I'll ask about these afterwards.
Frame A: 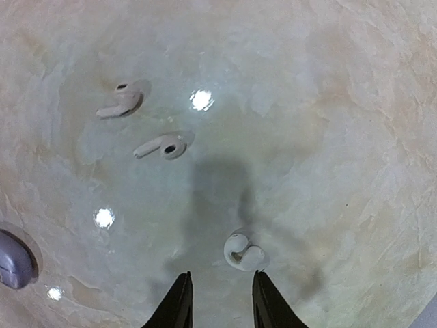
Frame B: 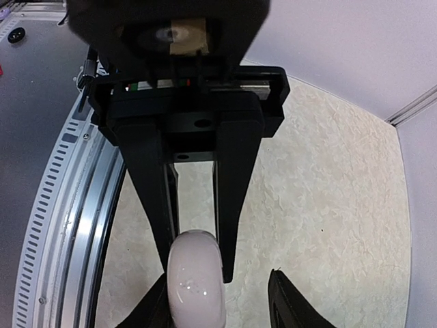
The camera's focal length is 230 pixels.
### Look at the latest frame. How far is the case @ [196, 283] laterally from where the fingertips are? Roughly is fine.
left: 1 cm

